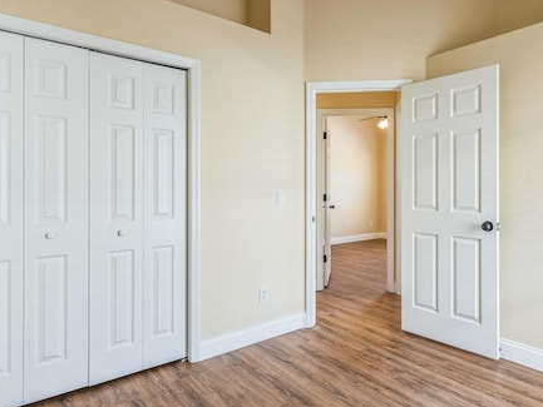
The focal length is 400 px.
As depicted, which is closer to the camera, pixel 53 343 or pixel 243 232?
pixel 53 343

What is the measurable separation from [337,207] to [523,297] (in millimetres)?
5455

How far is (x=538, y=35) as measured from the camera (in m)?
2.41

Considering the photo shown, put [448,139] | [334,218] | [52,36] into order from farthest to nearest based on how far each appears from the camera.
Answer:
1. [334,218]
2. [448,139]
3. [52,36]

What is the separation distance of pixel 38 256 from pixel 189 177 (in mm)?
976

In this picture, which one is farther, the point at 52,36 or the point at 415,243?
the point at 415,243

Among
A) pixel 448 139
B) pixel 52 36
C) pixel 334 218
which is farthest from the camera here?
pixel 334 218

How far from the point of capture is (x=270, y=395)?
95.7 inches

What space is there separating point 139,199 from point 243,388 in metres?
1.35

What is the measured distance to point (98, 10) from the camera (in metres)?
2.46

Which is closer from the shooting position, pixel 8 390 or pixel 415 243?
pixel 8 390

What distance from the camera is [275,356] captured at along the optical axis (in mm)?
2954

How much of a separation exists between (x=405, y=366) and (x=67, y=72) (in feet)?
9.16

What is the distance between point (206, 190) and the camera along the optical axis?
9.62 feet

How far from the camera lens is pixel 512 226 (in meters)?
2.62

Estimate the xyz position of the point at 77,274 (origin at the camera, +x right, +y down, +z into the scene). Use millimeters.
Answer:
(-1113, 410, 2521)

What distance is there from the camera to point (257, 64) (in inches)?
123

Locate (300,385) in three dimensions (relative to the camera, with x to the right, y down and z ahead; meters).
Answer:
(0.19, 1.12, 2.52)

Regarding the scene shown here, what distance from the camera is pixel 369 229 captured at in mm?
8456

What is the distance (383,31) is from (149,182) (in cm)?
222

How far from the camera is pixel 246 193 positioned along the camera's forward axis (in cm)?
313

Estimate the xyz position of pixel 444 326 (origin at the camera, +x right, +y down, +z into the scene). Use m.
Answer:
(1.33, 0.94, 2.98)

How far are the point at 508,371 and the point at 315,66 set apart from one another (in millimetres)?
2713
